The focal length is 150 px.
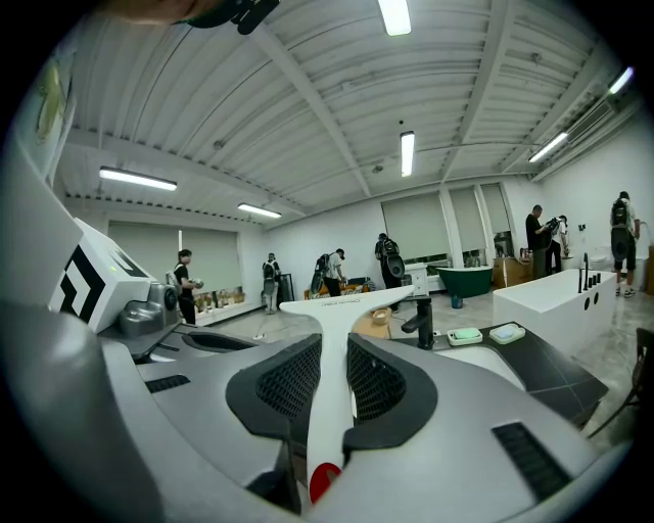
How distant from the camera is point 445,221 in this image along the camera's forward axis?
3.27m

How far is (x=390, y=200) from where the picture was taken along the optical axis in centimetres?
372.7

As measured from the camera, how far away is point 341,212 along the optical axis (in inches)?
162.55

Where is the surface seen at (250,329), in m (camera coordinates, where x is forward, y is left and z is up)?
(2.850, 1.741, -1.443)

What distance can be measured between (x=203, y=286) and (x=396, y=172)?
5.36m

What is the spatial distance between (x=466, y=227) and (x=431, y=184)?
135.0 cm

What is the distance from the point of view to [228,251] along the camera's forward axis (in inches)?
157.01

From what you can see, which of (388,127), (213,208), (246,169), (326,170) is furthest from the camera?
(213,208)

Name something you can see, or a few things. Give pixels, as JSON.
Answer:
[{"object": "white handle", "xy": [330, 393]}]

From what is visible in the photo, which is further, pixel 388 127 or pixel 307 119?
pixel 388 127

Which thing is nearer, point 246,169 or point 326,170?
point 246,169

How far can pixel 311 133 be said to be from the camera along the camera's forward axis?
168.1 centimetres

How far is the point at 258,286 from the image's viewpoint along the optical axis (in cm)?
460.1

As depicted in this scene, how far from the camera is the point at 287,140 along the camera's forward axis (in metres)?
1.73

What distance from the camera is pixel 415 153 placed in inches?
83.80

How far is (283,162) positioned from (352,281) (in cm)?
305.3

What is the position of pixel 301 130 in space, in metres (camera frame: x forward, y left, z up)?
(1.599, 0.408, 1.662)

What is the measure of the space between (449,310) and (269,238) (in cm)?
524.3
